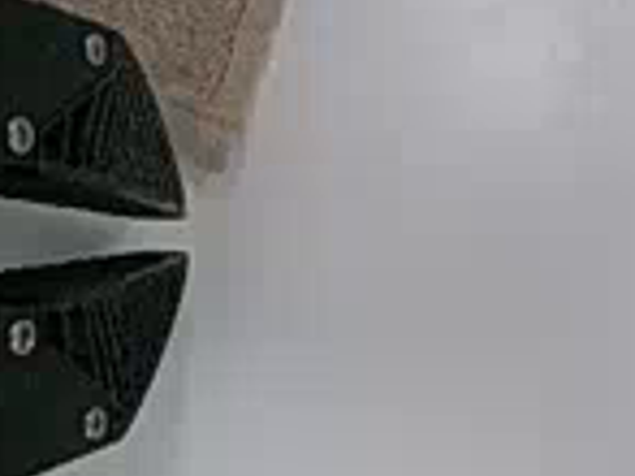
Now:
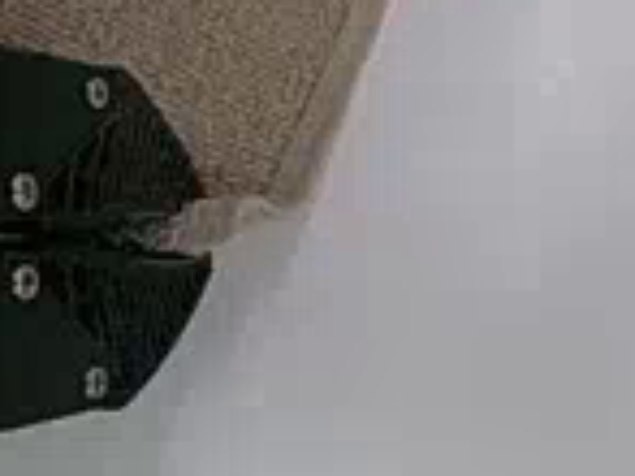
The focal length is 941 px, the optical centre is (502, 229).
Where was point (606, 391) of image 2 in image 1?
[591, 163]
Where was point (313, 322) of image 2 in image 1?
[319, 99]
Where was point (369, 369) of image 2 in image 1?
[374, 142]
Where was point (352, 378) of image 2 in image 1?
[360, 149]
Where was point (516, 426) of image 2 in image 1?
[512, 193]
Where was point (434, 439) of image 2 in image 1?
[439, 203]
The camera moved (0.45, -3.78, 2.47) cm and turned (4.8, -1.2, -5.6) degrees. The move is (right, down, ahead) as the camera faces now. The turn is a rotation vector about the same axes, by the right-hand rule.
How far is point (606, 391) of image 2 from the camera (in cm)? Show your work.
Match in image 1: (591, 163)
Lens distortion: small
Without the rotation = (591, 163) rotated by (-4.8, 1.2, 5.6) degrees = (613, 252)
Shift in y = 252 - 391 = -139 px
Pixels from centre = 252 - 229 = 23 px
Depth = (focal length × move down - pixels from centre × move ahead) / shift = (941 × (-3.78) - 23 × 2.47) / (-139) = (-3556.98 - 56.81) / (-139) = -3613.79 / (-139) = 26.0 cm
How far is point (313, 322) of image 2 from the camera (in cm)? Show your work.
Match in image 1: (319, 99)
Lens distortion: small
Without the rotation = (319, 99) rotated by (-4.8, 1.2, 5.6) degrees = (350, 163)
Shift in y = 163 - 322 = -159 px
Pixels from centre = 163 - 229 = -66 px
Depth = (focal length × move down - pixels from centre × move ahead) / shift = (941 × (-3.78) - (-66) × 2.47) / (-159) = (-3556.98 - (-163.02)) / (-159) = -3393.96 / (-159) = 21.3 cm
